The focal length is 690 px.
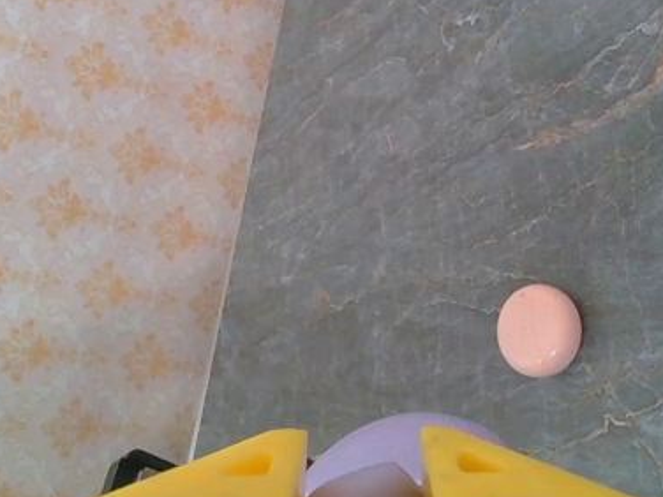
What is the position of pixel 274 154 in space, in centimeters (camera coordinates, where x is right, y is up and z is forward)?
(-5.6, 9.4, 68.2)

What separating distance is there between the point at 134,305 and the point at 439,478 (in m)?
0.706

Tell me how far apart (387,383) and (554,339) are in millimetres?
158

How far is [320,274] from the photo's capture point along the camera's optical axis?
575 mm

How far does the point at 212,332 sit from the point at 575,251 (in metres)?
0.511

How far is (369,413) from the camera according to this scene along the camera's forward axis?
492mm

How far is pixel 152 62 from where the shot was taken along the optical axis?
28.82 inches

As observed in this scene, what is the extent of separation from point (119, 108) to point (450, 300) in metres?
0.442

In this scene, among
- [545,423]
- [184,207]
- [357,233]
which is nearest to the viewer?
[545,423]

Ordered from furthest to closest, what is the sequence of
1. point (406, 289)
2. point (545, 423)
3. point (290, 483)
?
point (406, 289) > point (545, 423) > point (290, 483)

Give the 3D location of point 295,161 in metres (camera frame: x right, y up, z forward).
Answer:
(-0.033, 0.082, 0.642)

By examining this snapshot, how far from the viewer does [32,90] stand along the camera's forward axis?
671 millimetres

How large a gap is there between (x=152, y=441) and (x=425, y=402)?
0.425 metres

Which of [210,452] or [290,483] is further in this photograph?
[210,452]

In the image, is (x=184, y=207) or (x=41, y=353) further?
(x=184, y=207)

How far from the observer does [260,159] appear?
70.2 centimetres

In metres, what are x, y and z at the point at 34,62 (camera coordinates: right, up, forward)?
(-0.288, 0.181, 0.669)

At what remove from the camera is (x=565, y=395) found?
1.193 ft

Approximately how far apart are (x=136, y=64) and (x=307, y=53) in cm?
19.2

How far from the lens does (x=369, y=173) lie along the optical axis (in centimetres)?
54.3

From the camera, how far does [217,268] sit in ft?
2.608

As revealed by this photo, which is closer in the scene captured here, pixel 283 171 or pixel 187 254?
pixel 283 171

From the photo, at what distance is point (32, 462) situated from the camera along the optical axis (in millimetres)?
706
